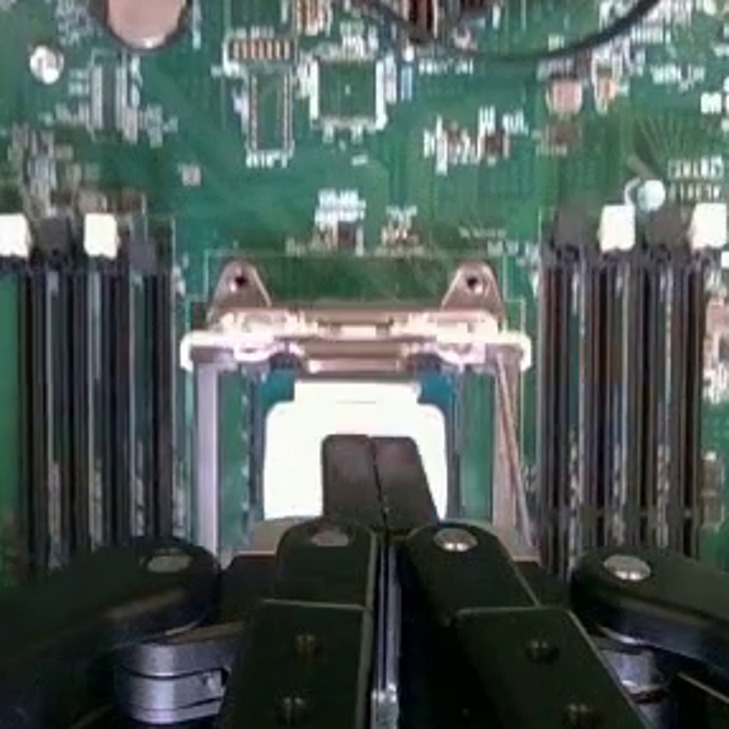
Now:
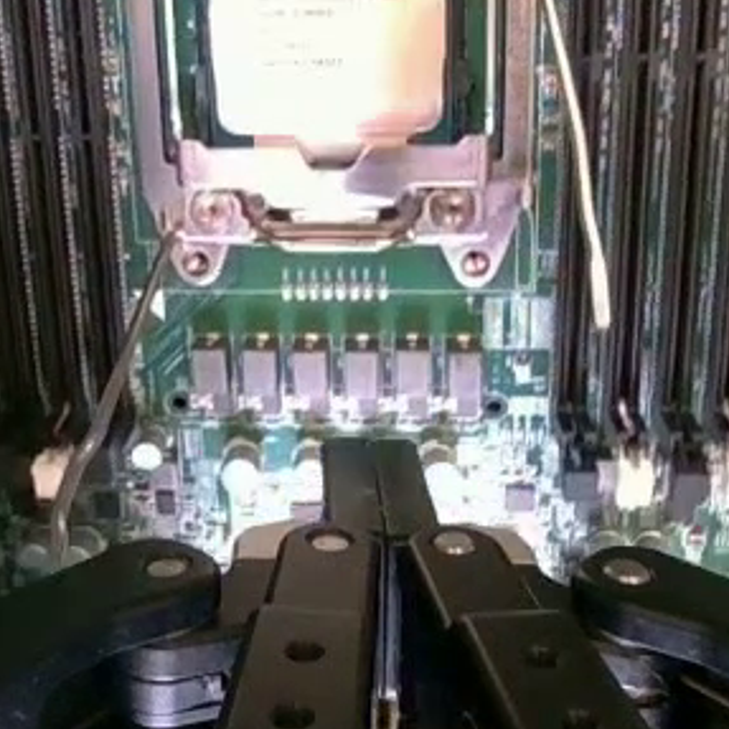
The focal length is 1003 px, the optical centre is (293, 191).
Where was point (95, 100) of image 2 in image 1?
[165, 530]
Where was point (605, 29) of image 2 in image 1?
[570, 487]
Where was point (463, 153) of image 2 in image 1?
hidden
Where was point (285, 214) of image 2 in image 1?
hidden
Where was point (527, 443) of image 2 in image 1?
out of view
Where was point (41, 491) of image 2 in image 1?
out of view
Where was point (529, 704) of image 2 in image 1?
on the gripper
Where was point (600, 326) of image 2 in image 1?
out of view
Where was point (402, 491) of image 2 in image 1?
on the gripper
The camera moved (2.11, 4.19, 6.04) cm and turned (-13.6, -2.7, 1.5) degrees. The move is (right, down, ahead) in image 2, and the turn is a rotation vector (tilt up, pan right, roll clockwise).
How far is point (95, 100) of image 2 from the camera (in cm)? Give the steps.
Match in image 1: (165, 530)
Lens distortion: small
Corrected for the turn = (165, 530) rotated by (13.6, 2.7, -1.5) degrees = (223, 282)
Disparity in y = 282 - 100 = 182 px
Pixels from centre = 282 - 191 = 91 px
Depth = (focal length · move down - pixels from centre · move ahead) / disparity = (1003 · 4.19 - 91 · 6.04) / 182 = (4202.57 - 549.64) / 182 = 3652.93 / 182 = 20.1 cm
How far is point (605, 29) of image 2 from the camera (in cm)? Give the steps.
Match in image 1: (570, 487)
Lens distortion: small
Corrected for the turn = (570, 487) rotated by (13.6, 2.7, -1.5) degrees = (614, 235)
Disparity in y = 235 - 29 = 206 px
Pixels from centre = 235 - 191 = 44 px
Depth = (focal length · move down - pixels from centre · move ahead) / disparity = (1003 · 4.19 - 44 · 6.04) / 206 = (4202.57 - 265.76) / 206 = 3936.81 / 206 = 19.1 cm
